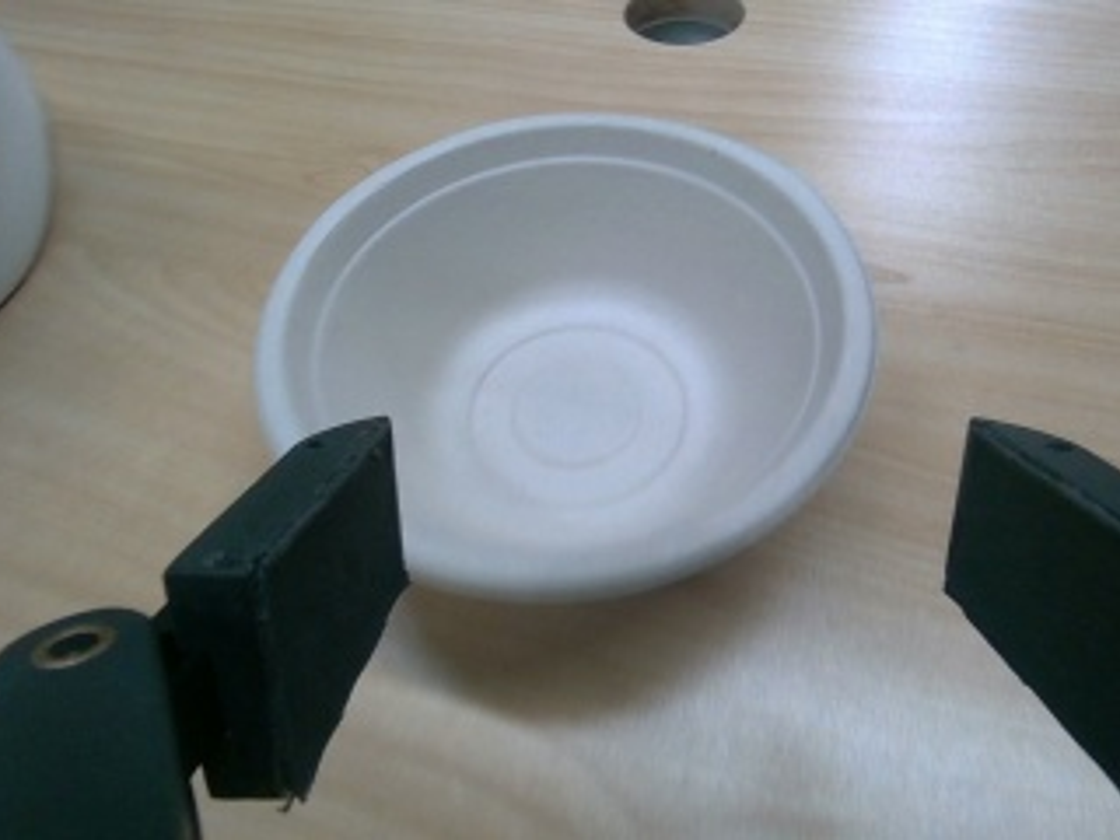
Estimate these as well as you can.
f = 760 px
In this image, is the bowl at (575, 292) narrower than 20 cm?
1) No 2) Yes
Answer:
2
